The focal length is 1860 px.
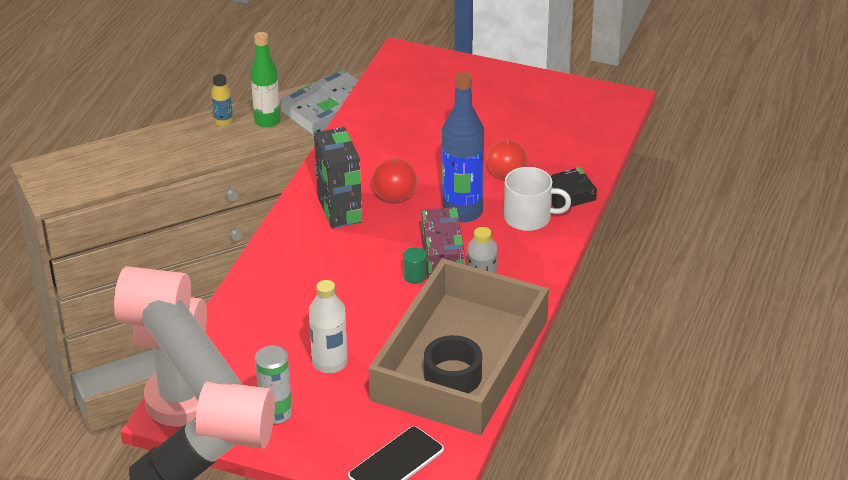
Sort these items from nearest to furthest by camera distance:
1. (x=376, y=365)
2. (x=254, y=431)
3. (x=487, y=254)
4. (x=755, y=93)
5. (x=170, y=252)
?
(x=254, y=431) → (x=376, y=365) → (x=487, y=254) → (x=170, y=252) → (x=755, y=93)

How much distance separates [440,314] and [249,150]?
3.540ft

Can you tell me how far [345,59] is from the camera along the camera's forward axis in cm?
550.0

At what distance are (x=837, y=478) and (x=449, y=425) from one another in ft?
4.892

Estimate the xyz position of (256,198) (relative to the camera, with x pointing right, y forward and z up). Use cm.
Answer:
(-38.0, 423.2, 9.4)

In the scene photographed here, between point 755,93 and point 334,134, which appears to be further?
point 755,93

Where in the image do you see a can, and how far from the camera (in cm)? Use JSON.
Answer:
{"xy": [275, 379], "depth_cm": 298.3}

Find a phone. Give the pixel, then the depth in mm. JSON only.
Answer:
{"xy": [399, 457], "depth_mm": 2982}

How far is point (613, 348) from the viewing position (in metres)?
4.548

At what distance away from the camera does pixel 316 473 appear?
9.740ft

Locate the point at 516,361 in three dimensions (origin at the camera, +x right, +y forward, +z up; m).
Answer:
(0.155, 3.115, -0.203)

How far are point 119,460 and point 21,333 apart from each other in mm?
521

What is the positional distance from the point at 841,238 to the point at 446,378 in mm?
2088

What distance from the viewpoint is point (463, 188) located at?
3.392m

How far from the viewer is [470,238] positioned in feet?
11.184

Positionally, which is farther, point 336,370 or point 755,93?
point 755,93

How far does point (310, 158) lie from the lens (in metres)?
3.596

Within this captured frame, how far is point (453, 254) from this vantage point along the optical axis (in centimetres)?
326.3

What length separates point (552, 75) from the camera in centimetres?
380.0
